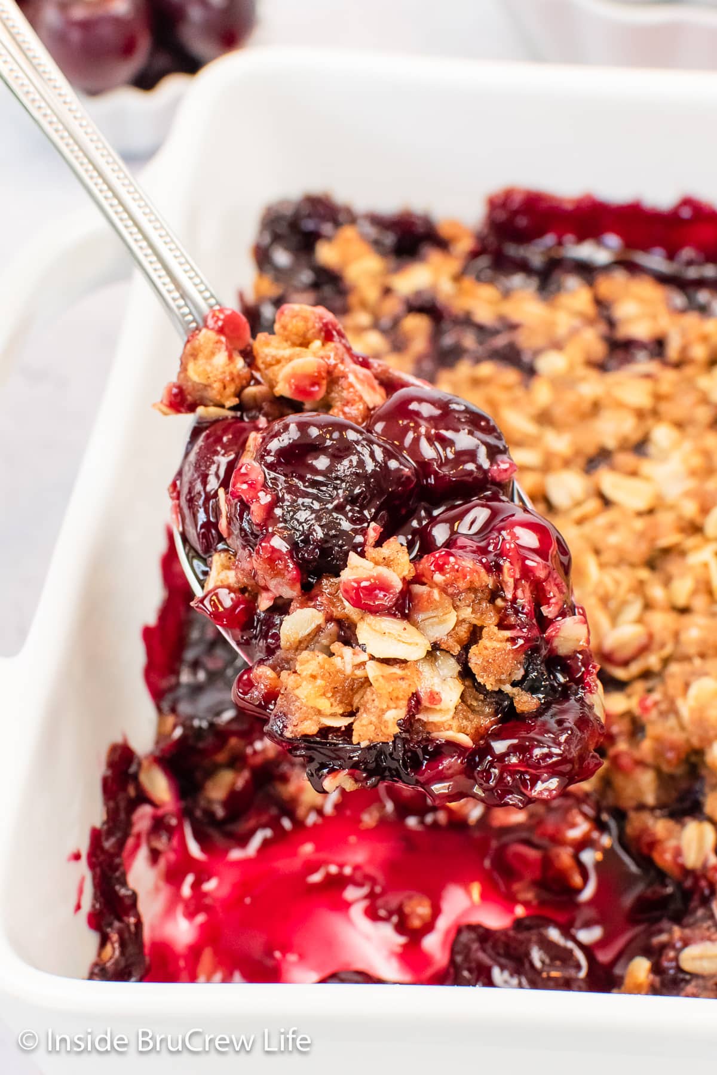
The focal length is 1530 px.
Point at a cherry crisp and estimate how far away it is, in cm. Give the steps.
Pixel: (379, 570)
Edges: (208, 321), (539, 798)
Size in pixels = √((539 - 208)² + (798 - 321)²) = 581 px
Physical size ≈ 7.1 cm
Depth = focal length · physical size / size in pixels = 1530 · 7.1 / 581 = 18.7 cm
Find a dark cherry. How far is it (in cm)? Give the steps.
Pixel: (319, 490)
Edges: (229, 510), (414, 471)
Size in pixels = √((414 - 229)² + (510 - 471)²) = 189 px
Physical size ≈ 2.3 cm
Depth = focal length · physical size / size in pixels = 1530 · 2.3 / 189 = 18.6 cm
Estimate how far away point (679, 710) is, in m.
0.220
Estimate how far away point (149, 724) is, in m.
0.228
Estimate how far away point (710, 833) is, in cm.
21.3
